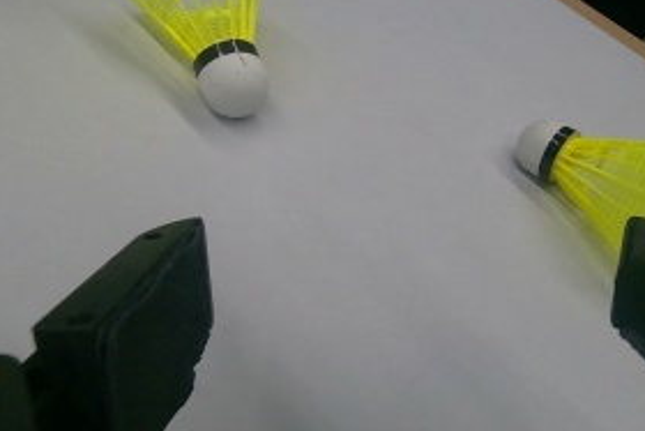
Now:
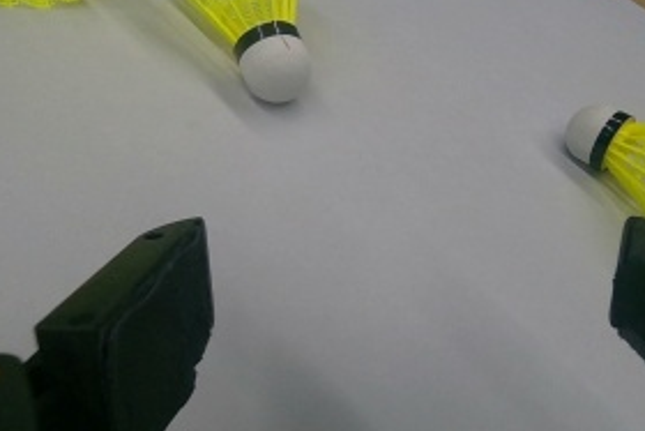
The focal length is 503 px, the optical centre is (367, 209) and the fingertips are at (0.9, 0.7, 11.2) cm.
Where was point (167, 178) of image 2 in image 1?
[126, 191]
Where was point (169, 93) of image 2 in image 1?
[129, 107]
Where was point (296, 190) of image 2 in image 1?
[253, 202]
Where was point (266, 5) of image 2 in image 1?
[224, 24]
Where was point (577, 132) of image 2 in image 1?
[527, 146]
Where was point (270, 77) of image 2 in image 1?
[229, 93]
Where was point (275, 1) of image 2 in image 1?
[233, 20]
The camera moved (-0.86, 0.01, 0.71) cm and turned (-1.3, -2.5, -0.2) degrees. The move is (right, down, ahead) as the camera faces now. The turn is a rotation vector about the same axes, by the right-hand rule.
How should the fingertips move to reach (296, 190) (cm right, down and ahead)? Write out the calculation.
In image 1: (253, 202)
Lens distortion: small
Corrected for the turn = (253, 202) rotated by (1.3, 2.5, 0.2) degrees = (276, 190)
Parallax in x = 276 - 296 = -20 px
Pixels from centre = 276 - 367 = -91 px
Depth = (focal length · move right - pixels from centre · move ahead) / parallax = (503 · (-0.86) - (-91) · 0.71) / (-20) = (-432.58 - (-64.61)) / (-20) = -367.97 / (-20) = 18.4 cm
Right of the camera = (x - centre x) · depth / focal length = (296 - 367) · 18.4 / 503 = -2.6 cm
Down from the camera = (y - centre y) · depth / focal length = (190 - 209) · 18.4 / 503 = -0.7 cm
Offset = (right, down, depth) - fingertips = (-2.6, -0.7, 18.4) - (0.9, 0.7, 11.2) = (-3.5, -1.4, 7.2) cm
Between the fingers? no
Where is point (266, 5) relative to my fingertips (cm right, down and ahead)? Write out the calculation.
In image 1: (224, 24)
Lens distortion: small
Corrected for the turn = (224, 24) rotated by (1.3, 2.5, 0.2) degrees = (247, 13)
Parallax in x = 247 - 266 = -19 px
Pixels from centre = 247 - 367 = -120 px
Depth = (focal length · move right - pixels from centre · move ahead) / parallax = (503 · (-0.86) - (-120) · 0.71) / (-19) = (-432.58 - (-85.2)) / (-19) = -347.38 / (-19) = 18.3 cm
Right of the camera = (x - centre x) · depth / focal length = (266 - 367) · 18.3 / 503 = -3.7 cm
Down from the camera = (y - centre y) · depth / focal length = (5 - 209) · 18.3 / 503 = -7.4 cm
Offset = (right, down, depth) - fingertips = (-3.7, -7.4, 18.3) - (0.9, 0.7, 11.2) = (-4.6, -8.1, 7.1) cm
Between the fingers? no
